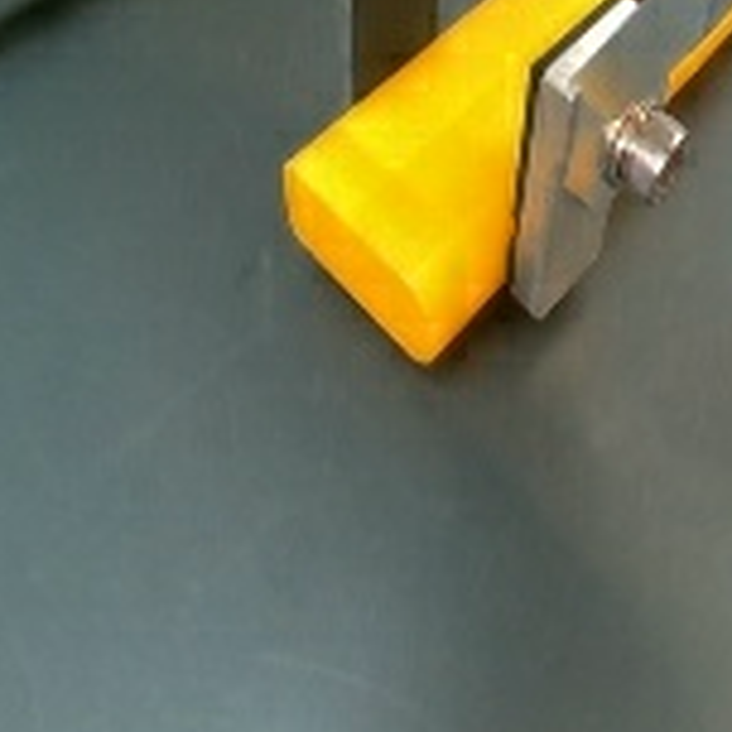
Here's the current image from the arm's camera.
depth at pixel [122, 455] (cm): 13.5
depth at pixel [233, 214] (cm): 16.1
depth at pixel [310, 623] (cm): 11.9
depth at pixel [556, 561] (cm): 12.1
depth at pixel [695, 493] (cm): 12.4
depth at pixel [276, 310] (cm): 14.8
